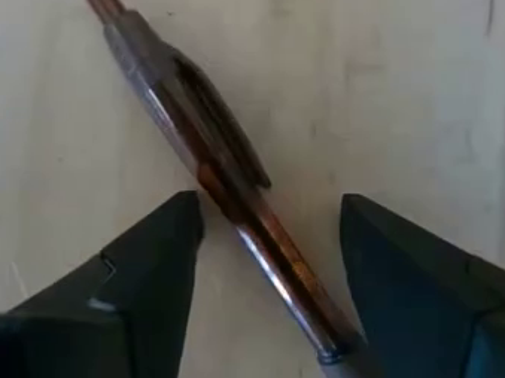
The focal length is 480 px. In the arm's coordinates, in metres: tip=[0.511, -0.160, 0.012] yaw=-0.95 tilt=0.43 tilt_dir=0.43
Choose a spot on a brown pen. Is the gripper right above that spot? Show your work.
Brown pen: pixel (191, 125)
Going straight down, the gripper lands at: (269, 214)
Gap right in the image: about -0.018 m
Gap up in the image: about 0.019 m
Image right, in the arm's axes = (cos(yaw), sin(yaw)) = (cos(-0.95), sin(-0.95)) = (0.582, -0.813)
Image up, in the arm's axes = (-sin(yaw), cos(yaw)) = (0.813, 0.582)
Move = gap right * image right + gap up * image up = -0.018 * (0.582, -0.813) + 0.019 * (0.813, 0.582) = (0.005, 0.026) m
Goal = tip + move = (0.511, -0.160) + (0.005, 0.026) = (0.516, -0.134) m
Length of the move = sqrt(0.005^2 + 0.026^2) = 0.026 m
Lined up (within 0.02 m)? 0.026 >= 0.02, so no
